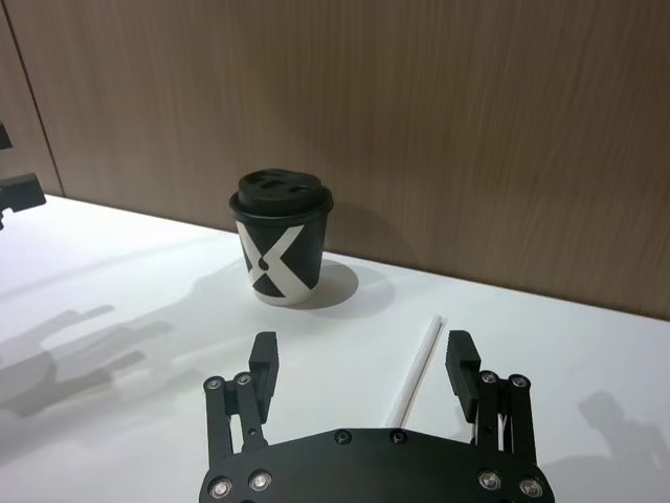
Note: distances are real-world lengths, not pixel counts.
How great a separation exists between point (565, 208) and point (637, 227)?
0.058m

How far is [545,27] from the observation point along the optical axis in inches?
12.02

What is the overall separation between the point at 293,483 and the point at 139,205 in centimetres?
54.9

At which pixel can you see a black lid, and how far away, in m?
[281, 191], 0.344 m

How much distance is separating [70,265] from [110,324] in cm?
13.3

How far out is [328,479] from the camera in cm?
10.2

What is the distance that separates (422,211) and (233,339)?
8.53 inches

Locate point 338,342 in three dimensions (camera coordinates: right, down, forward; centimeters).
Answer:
(0.1, 7.5, 34.3)

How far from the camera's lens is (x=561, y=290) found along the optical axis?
393mm

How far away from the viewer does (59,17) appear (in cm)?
47.0

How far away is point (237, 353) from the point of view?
0.329 metres

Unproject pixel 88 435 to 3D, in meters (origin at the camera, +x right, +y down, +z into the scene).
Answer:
(-0.159, 0.118, 0.261)

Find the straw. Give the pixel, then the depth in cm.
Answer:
[419, 367], 31.9 cm

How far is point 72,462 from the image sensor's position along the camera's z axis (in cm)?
24.5

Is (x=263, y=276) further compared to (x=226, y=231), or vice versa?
(x=226, y=231)

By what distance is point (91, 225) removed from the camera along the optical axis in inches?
20.90

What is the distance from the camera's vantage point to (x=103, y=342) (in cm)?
33.7

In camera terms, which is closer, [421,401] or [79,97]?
[421,401]

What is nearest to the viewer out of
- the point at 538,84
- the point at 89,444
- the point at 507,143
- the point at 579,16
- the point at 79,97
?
the point at 89,444
